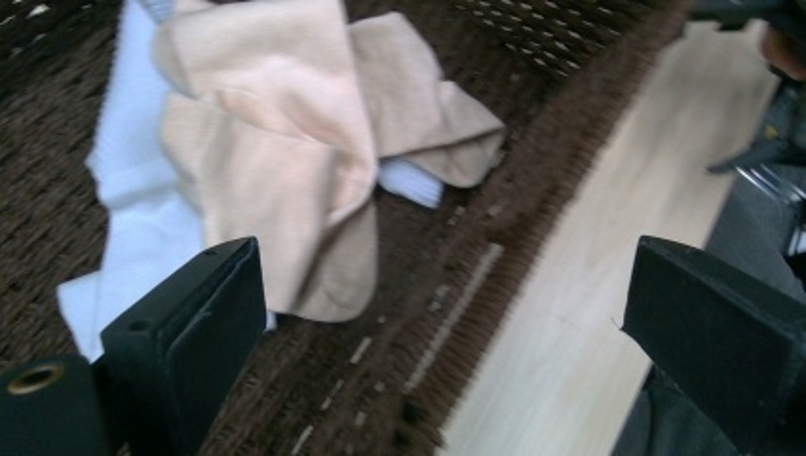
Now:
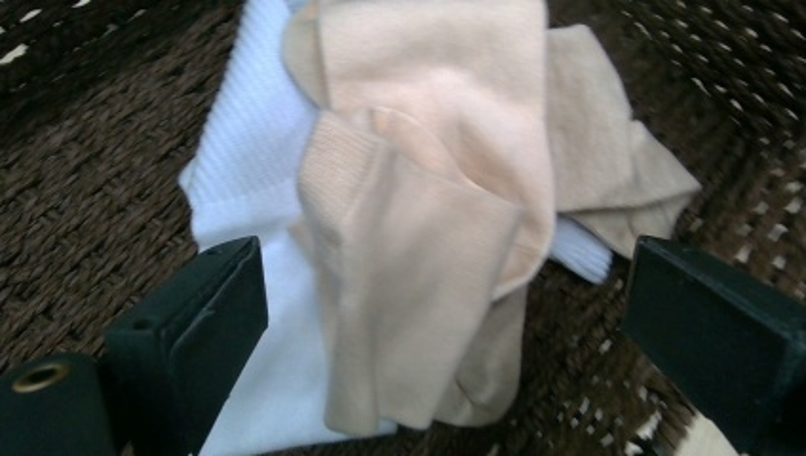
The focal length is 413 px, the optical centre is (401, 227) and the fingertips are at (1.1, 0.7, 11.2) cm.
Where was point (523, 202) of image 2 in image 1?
[349, 147]
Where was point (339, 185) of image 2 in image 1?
[187, 141]
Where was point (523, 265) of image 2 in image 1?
[357, 193]
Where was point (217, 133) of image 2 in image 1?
[109, 122]
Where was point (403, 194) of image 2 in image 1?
[242, 145]
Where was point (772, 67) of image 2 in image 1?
[547, 30]
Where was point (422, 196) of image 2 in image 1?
[257, 146]
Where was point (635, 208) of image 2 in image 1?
[448, 145]
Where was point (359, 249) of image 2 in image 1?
[209, 184]
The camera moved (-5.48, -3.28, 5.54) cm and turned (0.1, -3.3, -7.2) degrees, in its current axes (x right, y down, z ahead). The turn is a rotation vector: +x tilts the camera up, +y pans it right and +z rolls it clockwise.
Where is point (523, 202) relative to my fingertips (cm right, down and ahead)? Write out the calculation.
Match in image 1: (349, 147)
Lens distortion: small
Corrected for the turn = (349, 147) rotated by (-0.1, 3.3, 7.2) degrees = (383, 144)
Disparity in x = 383 - 523 = -140 px
Pixels from centre = 383 - 401 = -18 px
Depth = (focal length × move right - pixels from centre × move ahead) / disparity = (413 × (-5.48) - (-18) × 5.54) / (-140) = (-2263.24 - (-99.72)) / (-140) = -2163.52 / (-140) = 15.5 cm
Right of the camera = (x - centre x) × depth / focal length = (523 - 401) × 15.5 / 413 = 4.6 cm
Down from the camera = (y - centre y) × depth / focal length = (202 - 227) × 15.5 / 413 = -0.9 cm
From the fingertips = (right, down, depth) - fingertips = (4.6, -0.9, 15.5) - (1.1, 0.7, 11.2) = (3.5, -1.6, 4.3) cm
Would the fingertips close on that exact spot? no
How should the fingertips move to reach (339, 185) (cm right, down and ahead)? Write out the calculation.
Match in image 1: (187, 141)
Lens distortion: small
Corrected for the turn = (187, 141) rotated by (-0.1, 3.3, 7.2) degrees = (228, 120)
Disparity in x = 228 - 339 = -111 px
Pixels from centre = 228 - 401 = -173 px
Depth = (focal length × move right - pixels from centre × move ahead) / disparity = (413 × (-5.48) - (-173) × 5.54) / (-111) = (-2263.24 - (-958.42)) / (-111) = -1304.82 / (-111) = 11.8 cm
Right of the camera = (x - centre x) × depth / focal length = (339 - 401) × 11.8 / 413 = -1.8 cm
Down from the camera = (y - centre y) × depth / focal length = (185 - 227) × 11.8 / 413 = -1.2 cm
From the fingertips = (right, down, depth) - fingertips = (-1.8, -1.2, 11.8) - (1.1, 0.7, 11.2) = (-2.9, -1.9, 0.6) cm
Would the fingertips close on that exact spot? maybe
